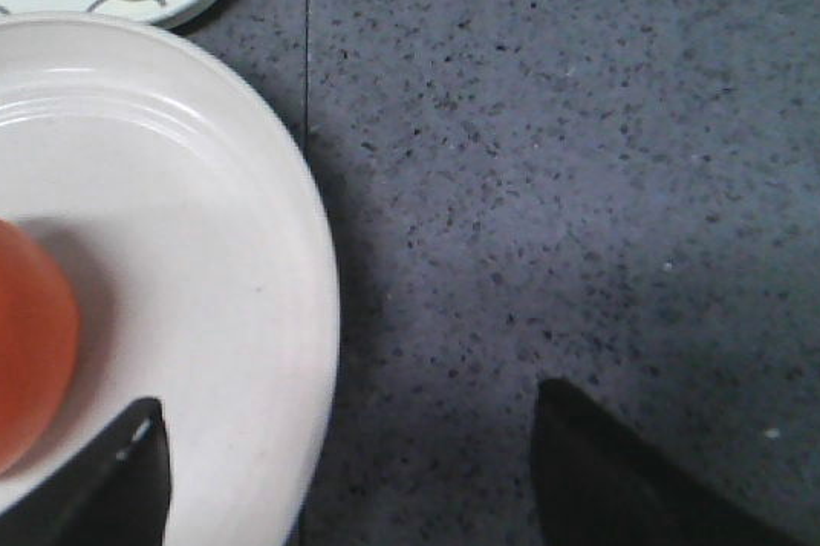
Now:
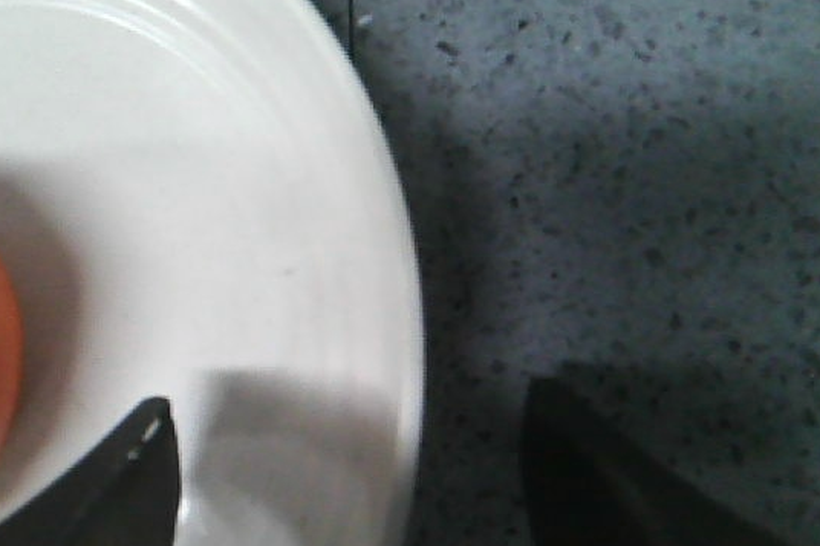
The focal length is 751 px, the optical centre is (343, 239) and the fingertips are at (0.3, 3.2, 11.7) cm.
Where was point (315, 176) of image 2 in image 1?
[279, 227]
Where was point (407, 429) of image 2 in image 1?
[328, 378]
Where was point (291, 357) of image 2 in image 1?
[259, 346]
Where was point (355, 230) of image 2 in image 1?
[302, 257]
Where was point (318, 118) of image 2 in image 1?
[281, 186]
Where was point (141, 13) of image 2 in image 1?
[165, 121]
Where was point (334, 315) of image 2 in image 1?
[287, 317]
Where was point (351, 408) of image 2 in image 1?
[297, 375]
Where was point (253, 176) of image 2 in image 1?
[237, 227]
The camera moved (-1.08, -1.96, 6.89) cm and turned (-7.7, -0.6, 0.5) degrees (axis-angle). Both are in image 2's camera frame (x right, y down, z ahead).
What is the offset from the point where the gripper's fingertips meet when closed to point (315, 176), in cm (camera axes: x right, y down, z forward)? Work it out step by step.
In image 1: (279, 227)
Lens distortion: small
Corrected for the turn = (279, 227) rotated by (7.7, 0.6, -0.5) degrees = (286, 126)
Parallax in y = 126 − 176 = -50 px
Pixels from centre = 126 − 239 = -113 px
Depth = (focal length × move down − pixels from centre × move ahead) ÷ parallax = (751 × (-1.96) − (-113) × 6.89) ÷ (-50) = (-1471.96 − (-778.57)) ÷ (-50) = -693.39 ÷ (-50) = 13.9 cm
Right of the camera = (x − centre x) × depth ÷ focal length = (315 − 343) × 13.9 ÷ 751 = -0.5 cm
Down from the camera = (y − centre y) × depth ÷ focal length = (176 − 239) × 13.9 ÷ 751 = -1.2 cm
Offset = (right, down, depth) − fingertips = (-0.5, -1.2, 13.9) − (0.3, 3.2, 11.7) = (-0.8, -4.4, 2.2) cm
If I closed now, would that point be between the fingertips? no
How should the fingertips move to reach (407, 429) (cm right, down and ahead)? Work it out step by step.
In image 1: (328, 378)
Lens distortion: small
Corrected for the turn = (328, 378) rotated by (7.7, 0.6, -0.5) degrees = (337, 276)
Parallax in y = 276 − 429 = -153 px
Pixels from centre = 276 − 239 = 37 px
Depth = (focal length × move down − pixels from centre × move ahead) ÷ parallax = (751 × (-1.96) − 37 × 6.89) ÷ (-153) = (-1471.96 − 254.93) ÷ (-153) = -1726.89 ÷ (-153) = 11.3 cm
Right of the camera = (x − centre x) × depth ÷ focal length = (407 − 343) × 11.3 ÷ 751 = 1.0 cm
Down from the camera = (y − centre y) × depth ÷ focal length = (429 − 239) × 11.3 ÷ 751 = 2.9 cm
Offset = (right, down, depth) − fingertips = (1.0, 2.9, 11.3) − (0.3, 3.2, 11.7) = (0.7, -0.3, -0.4) cm
If I closed now, would that point be between the fingertips? yes
